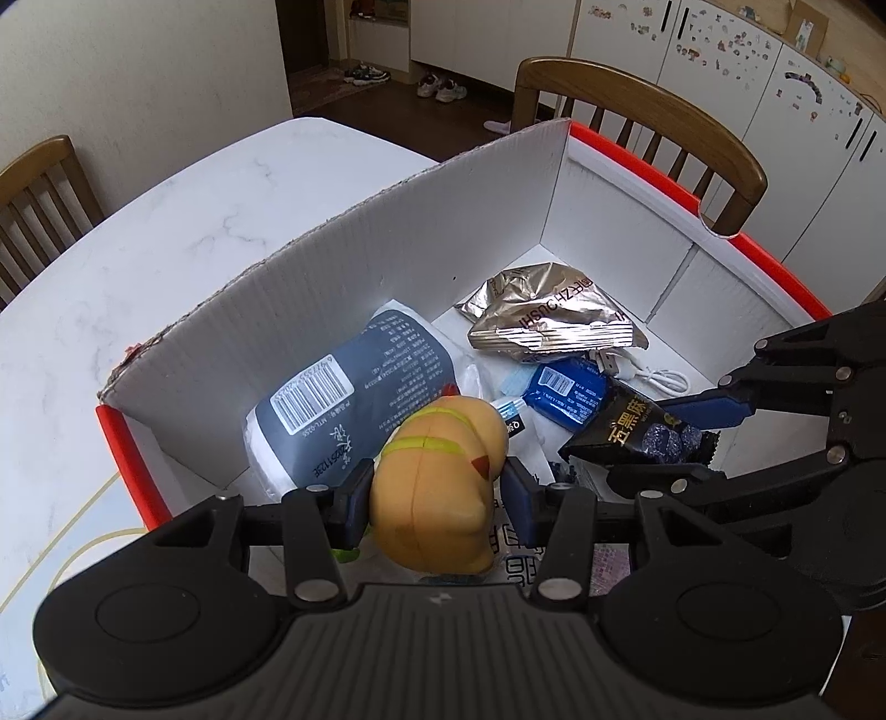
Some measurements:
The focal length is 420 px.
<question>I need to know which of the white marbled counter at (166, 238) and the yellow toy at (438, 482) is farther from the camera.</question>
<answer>the white marbled counter</answer>
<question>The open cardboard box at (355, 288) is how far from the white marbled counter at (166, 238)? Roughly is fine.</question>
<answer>26 cm</answer>
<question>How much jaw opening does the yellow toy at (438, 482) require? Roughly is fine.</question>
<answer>4 cm</answer>
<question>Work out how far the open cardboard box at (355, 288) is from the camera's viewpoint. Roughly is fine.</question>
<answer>18 cm</answer>
